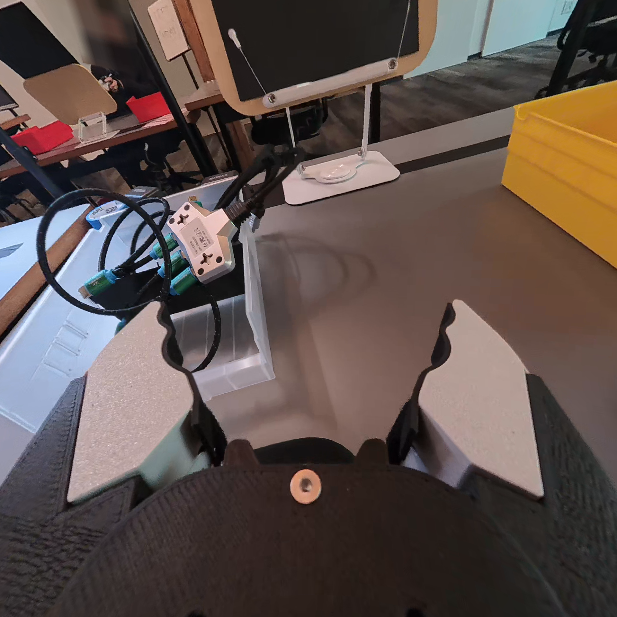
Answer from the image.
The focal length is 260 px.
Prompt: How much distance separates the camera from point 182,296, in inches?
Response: 12.8 in

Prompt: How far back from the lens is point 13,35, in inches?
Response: 43.5 in

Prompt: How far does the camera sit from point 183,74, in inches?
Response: 115.2 in

